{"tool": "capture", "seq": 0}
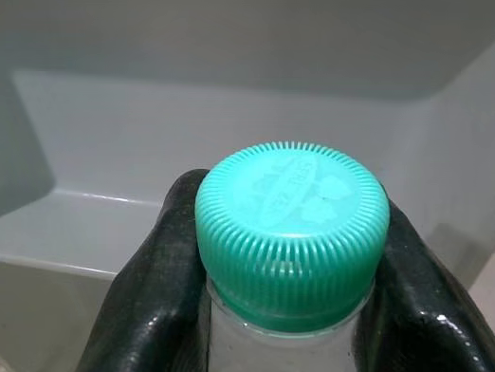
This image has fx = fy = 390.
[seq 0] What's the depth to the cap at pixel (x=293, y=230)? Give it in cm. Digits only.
6
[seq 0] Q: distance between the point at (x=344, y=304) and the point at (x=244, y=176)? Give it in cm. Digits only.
3
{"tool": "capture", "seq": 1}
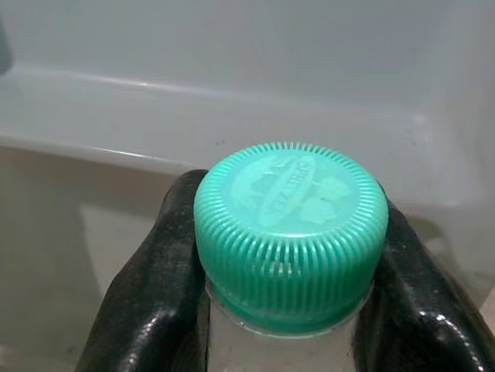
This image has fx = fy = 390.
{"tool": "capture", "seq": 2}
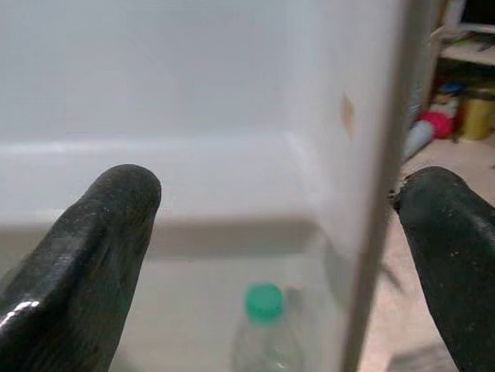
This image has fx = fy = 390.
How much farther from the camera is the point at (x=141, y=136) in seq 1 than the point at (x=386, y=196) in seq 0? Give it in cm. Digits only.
12
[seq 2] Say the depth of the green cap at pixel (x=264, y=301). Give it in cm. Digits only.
27
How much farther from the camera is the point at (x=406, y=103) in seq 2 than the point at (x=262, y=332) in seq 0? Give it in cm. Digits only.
6
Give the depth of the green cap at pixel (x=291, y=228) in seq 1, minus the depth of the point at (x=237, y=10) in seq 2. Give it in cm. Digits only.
-12
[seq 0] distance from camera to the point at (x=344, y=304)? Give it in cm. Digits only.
6
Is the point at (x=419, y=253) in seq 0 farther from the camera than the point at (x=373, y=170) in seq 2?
No.
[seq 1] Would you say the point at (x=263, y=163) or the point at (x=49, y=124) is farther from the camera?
point at (x=49, y=124)
